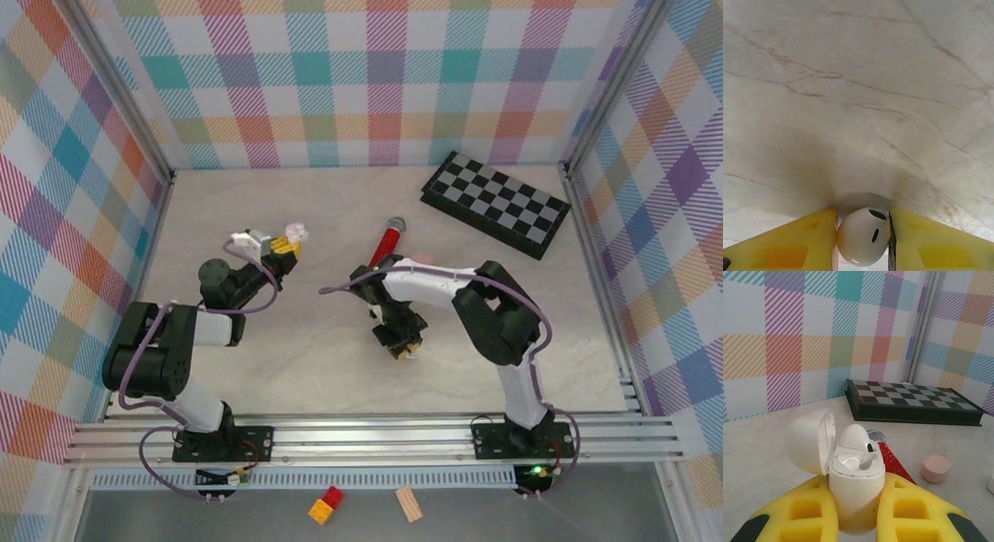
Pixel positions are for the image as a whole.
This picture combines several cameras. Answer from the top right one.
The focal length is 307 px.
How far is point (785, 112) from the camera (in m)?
0.062
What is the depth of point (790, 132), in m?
0.067
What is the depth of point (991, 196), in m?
0.088
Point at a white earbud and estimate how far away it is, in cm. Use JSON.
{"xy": [863, 236], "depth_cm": 8.3}
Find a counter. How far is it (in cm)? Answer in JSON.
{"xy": [847, 39], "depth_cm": 5.1}
